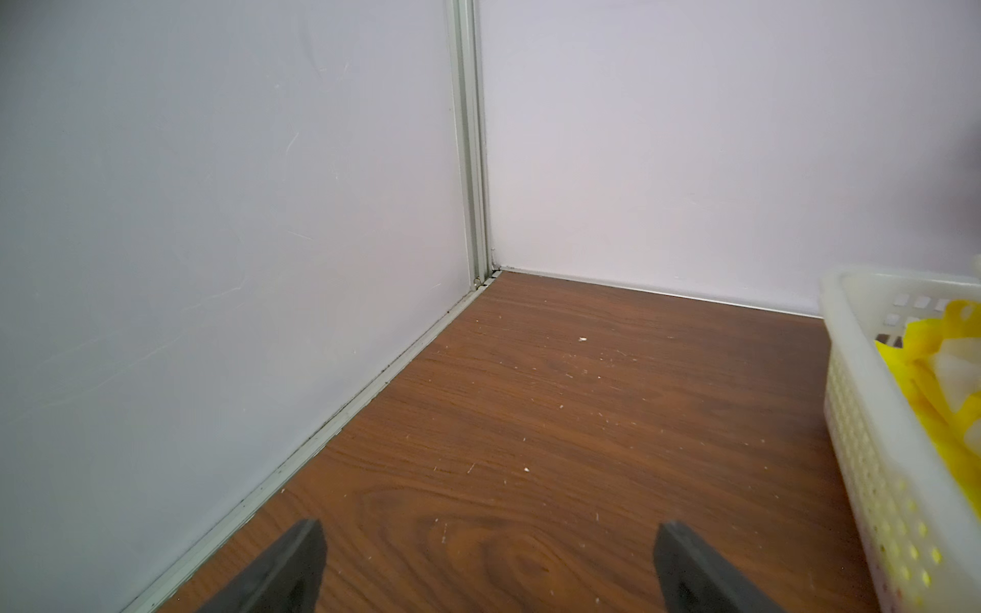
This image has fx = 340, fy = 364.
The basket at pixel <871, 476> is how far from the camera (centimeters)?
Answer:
18.4
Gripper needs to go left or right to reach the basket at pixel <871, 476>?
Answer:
right
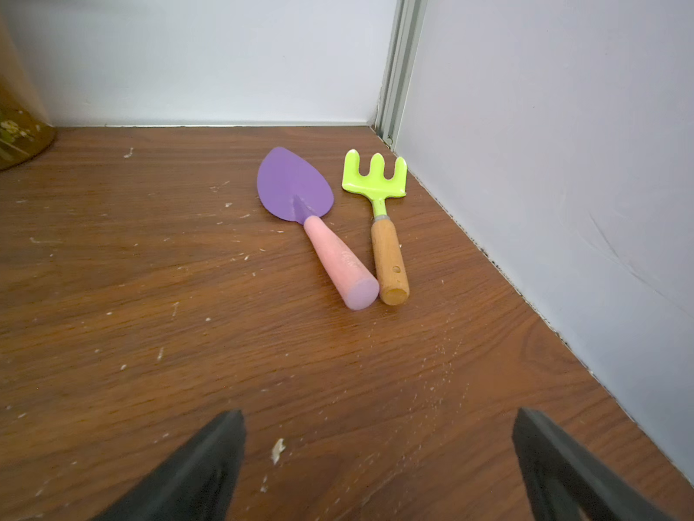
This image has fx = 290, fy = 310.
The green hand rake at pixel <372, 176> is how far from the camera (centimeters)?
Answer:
34.1
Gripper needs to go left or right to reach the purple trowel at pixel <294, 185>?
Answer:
left
